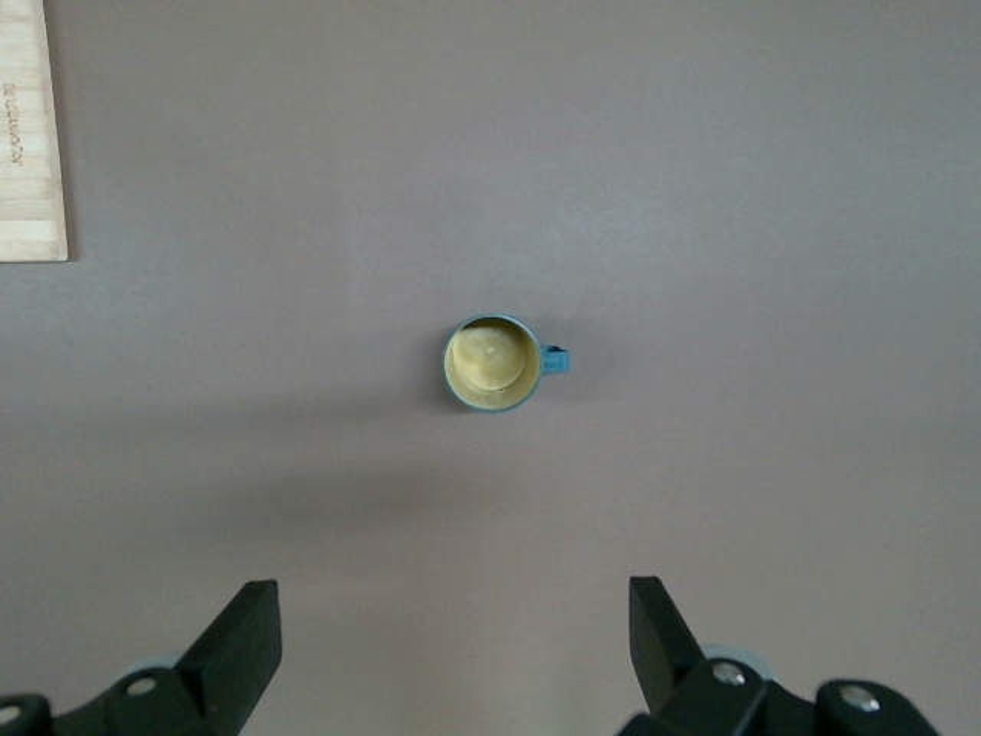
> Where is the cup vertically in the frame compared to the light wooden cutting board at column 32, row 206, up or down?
down
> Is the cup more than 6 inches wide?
no
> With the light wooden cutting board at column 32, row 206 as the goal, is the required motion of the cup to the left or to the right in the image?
left
